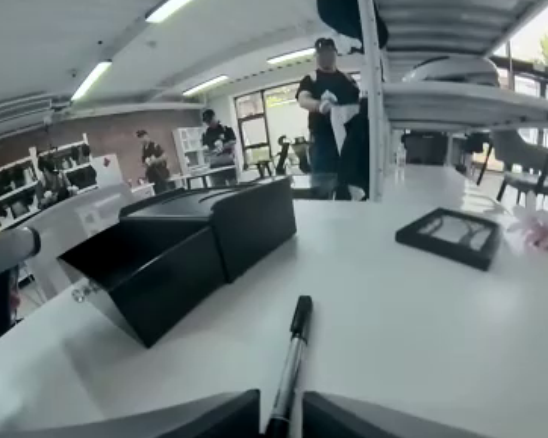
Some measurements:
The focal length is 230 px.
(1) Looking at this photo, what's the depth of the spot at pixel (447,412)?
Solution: About 3 in.
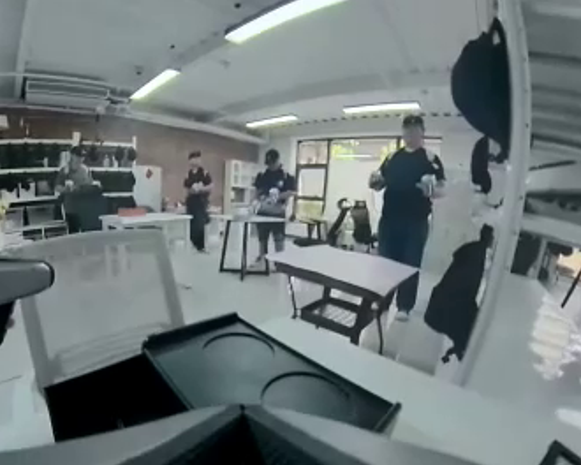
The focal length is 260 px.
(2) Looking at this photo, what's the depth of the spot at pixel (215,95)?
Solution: About 186 in.
